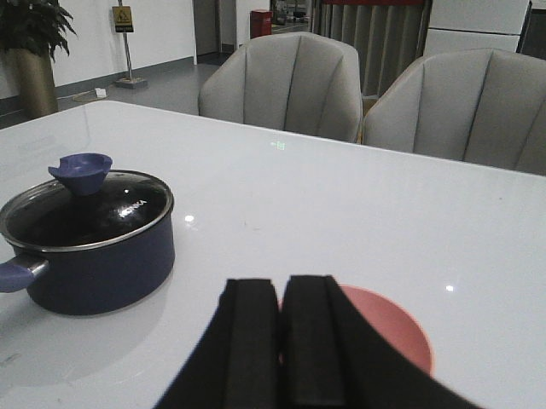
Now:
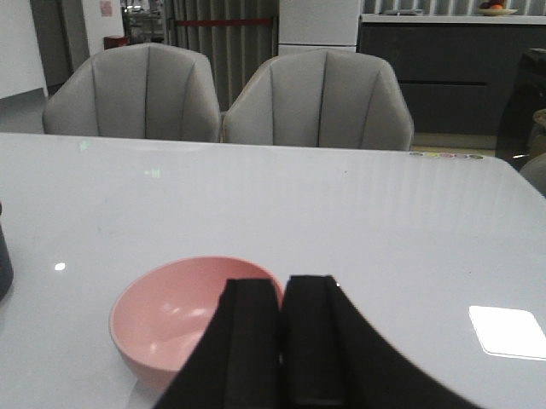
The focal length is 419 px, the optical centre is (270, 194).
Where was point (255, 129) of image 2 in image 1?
[396, 129]
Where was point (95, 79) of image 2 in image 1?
[246, 65]
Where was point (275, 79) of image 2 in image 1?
[426, 78]
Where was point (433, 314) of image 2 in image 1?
out of view
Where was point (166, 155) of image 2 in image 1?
[306, 152]
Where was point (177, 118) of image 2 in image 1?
[317, 110]
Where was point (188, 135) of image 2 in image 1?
[325, 127]
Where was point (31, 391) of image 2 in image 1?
hidden
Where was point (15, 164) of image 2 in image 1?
[176, 144]
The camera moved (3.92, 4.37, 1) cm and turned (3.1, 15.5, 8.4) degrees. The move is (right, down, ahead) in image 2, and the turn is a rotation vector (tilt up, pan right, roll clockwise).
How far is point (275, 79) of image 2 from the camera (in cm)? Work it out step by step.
Match in image 1: (426, 78)
Lens distortion: small
Without the rotation = (426, 78) rotated by (-3.1, -15.5, -8.4) degrees = (290, 96)
Shift in y = 96 - 79 = 17 px
Pixels from centre = 96 - 194 = -98 px
Depth = (focal length * move down - pixels from centre * move ahead) / shift = (419 * 4.37 - (-98) * 1) / 17 = (1831.03 - (-98)) / 17 = 1929.03 / 17 = 113.5 cm
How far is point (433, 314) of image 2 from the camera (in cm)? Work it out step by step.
Match in image 1: out of view, so can't triangulate
Depth by eye: about 40.6 cm
